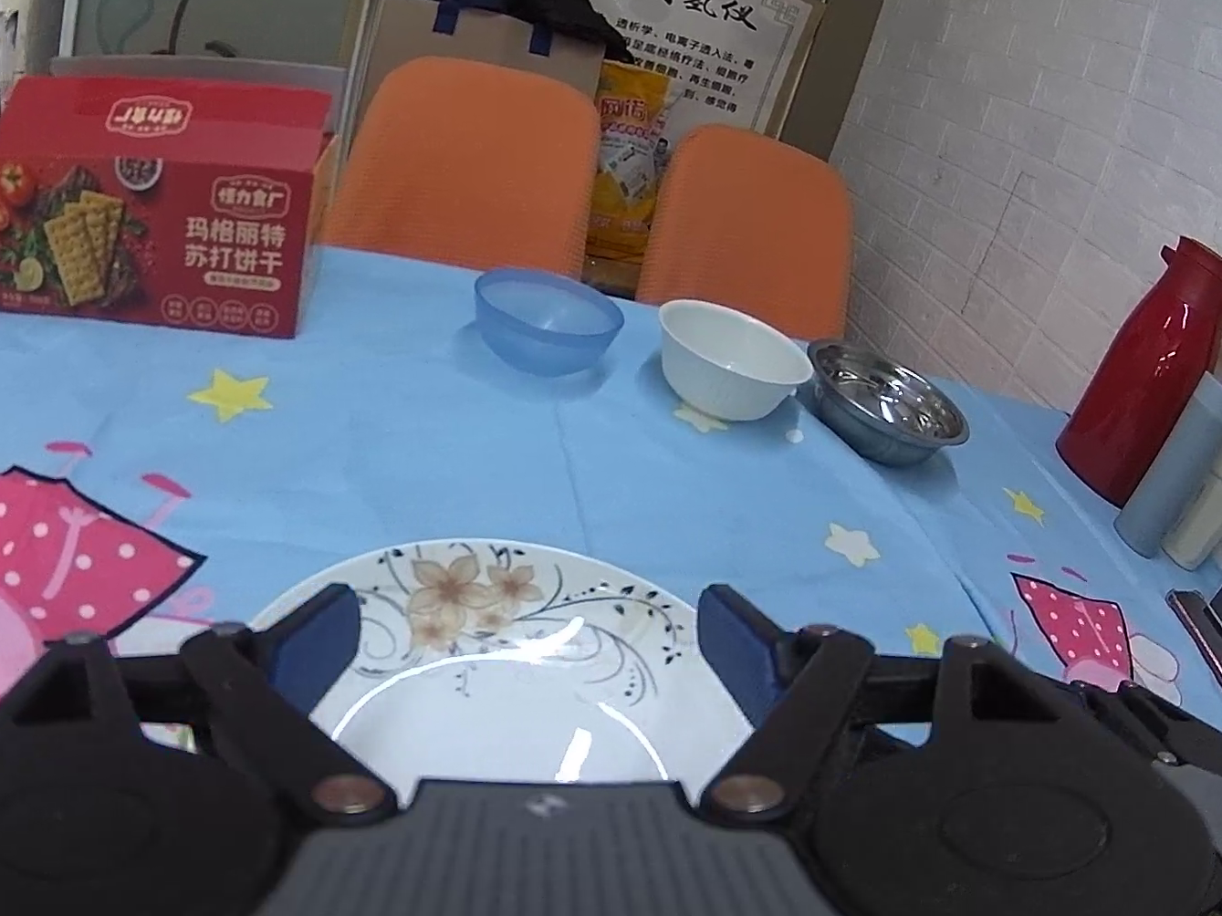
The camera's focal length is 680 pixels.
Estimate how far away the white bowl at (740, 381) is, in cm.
43.9
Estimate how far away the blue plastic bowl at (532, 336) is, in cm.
41.9
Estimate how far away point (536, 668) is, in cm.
22.9
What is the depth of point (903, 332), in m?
1.090
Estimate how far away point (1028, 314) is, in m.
0.802
